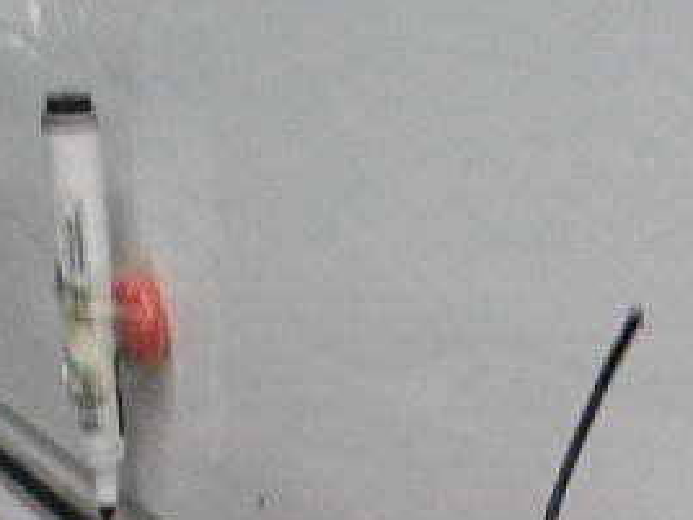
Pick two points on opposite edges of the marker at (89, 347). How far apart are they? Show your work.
Real span ~ 12.8 cm
Edge pixels: (68, 94), (104, 514)
Span in the image = sqrt((104 - 68)**2 + (514 - 94)**2) = 422 px
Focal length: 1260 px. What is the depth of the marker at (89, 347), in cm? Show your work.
Distance = focal length * real span / span in the image = 1260 * 12.8 / 422 = 38.2 cm
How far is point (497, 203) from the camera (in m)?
0.267
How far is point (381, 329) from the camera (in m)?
0.304
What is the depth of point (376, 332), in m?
0.305
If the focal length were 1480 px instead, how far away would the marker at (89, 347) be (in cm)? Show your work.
Distance = focal length * real span / span in the image = 1480 * 12.8 / 422 = 44.9 cm
